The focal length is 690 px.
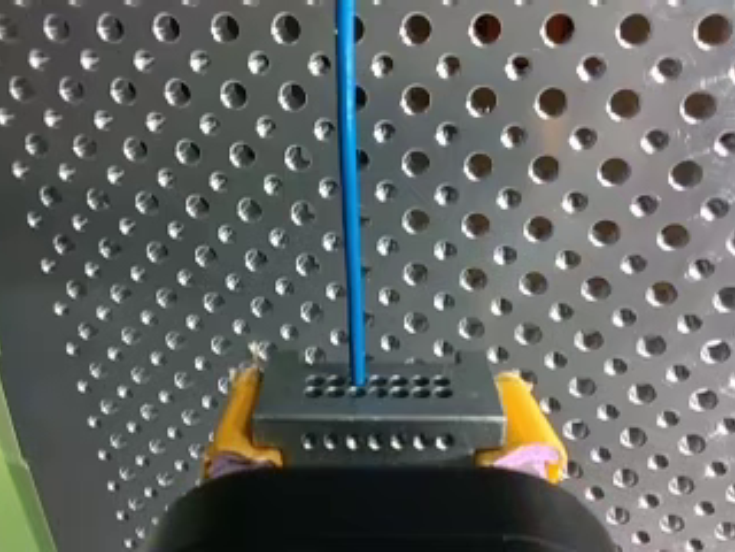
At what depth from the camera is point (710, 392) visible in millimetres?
241

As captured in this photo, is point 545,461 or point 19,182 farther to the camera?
point 19,182

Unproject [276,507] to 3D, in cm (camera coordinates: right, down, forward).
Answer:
(-1.0, 2.6, 7.8)

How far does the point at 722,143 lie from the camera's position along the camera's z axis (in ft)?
0.669

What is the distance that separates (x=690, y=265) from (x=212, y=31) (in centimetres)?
16.8

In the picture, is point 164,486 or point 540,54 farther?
point 164,486

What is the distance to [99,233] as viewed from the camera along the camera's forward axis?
26.8cm

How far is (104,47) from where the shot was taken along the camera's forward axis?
0.758 feet

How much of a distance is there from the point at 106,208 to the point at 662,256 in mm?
197

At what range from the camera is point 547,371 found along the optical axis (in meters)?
0.250

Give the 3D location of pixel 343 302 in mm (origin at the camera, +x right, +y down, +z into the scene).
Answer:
(-9, 10, 257)

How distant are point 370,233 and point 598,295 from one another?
0.263ft

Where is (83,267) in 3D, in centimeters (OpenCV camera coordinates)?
(-11.3, -0.3, 27.8)

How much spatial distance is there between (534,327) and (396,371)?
13.5cm

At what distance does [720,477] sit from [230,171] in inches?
8.24

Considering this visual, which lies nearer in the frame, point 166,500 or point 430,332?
point 430,332

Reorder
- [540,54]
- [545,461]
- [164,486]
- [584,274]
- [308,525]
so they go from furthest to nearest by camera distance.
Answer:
[164,486] > [584,274] > [540,54] > [545,461] > [308,525]

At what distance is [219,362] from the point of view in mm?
285

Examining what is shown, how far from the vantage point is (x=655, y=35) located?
0.630 ft

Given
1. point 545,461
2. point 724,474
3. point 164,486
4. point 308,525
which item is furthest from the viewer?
point 164,486

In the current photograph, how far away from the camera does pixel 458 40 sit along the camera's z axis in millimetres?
204

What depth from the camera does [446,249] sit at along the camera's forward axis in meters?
0.241

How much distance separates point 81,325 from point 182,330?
0.157 ft
